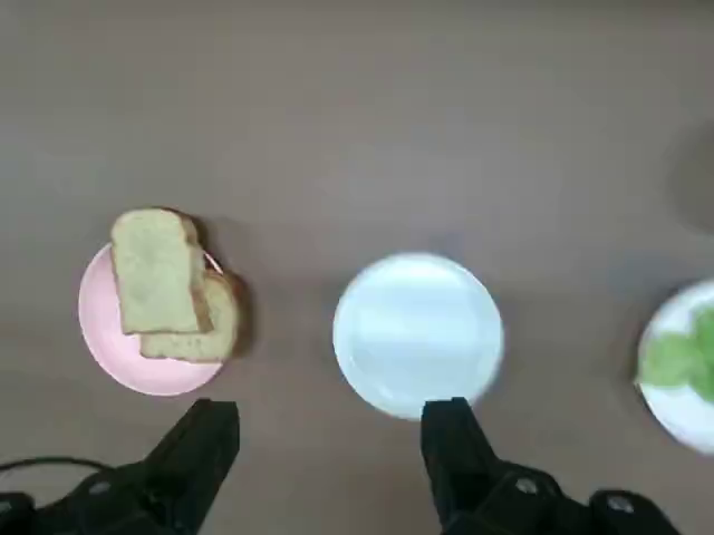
**Distance between the point at <600, 182> and the point at <165, 412> please
Answer in cm. Digits only.**
58.5

**Find the distance between the point at <36, 368> and the point at <426, 261>. Answer in cm. Digits only.**
53.3

**Give me the depth of the point at <165, 412>. Answer in cm. Digits only.**
55.0

**Between the point at <600, 182> and the point at <36, 368>, which is nearer the lens?**
point at <600, 182>

**What's the z-distance of the point at <293, 341> from the camera (cm)? Digits only.**
51.8

**Compute the depth of the point at <365, 370> in camera coordinates. Answer in cm. Digits only.**
49.7

**Could you work out the distance between the point at <293, 341> and the point at <365, 370> (cm)? Digits only.**
9.3

